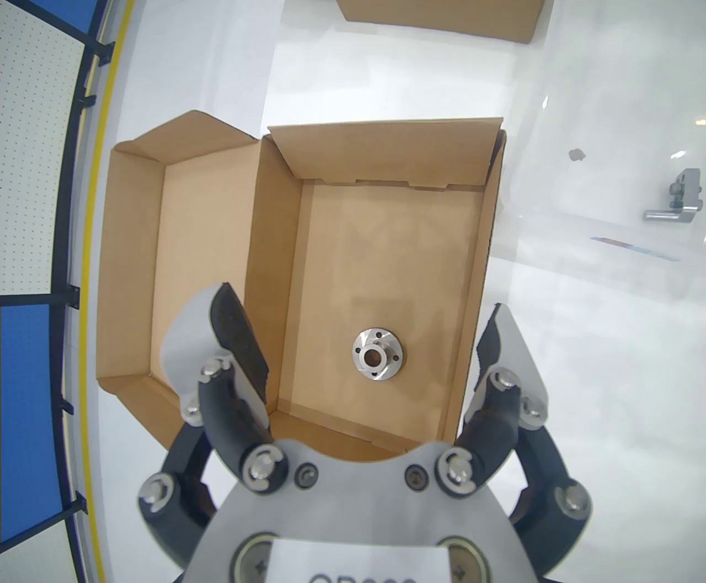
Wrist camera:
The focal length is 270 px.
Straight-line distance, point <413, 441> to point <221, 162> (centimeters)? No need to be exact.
36 cm.
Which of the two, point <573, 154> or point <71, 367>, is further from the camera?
Point <71, 367>.
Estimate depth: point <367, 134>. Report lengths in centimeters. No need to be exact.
21 cm.
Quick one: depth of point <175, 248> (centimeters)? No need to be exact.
33 cm.
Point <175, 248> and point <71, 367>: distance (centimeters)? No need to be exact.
160 cm.
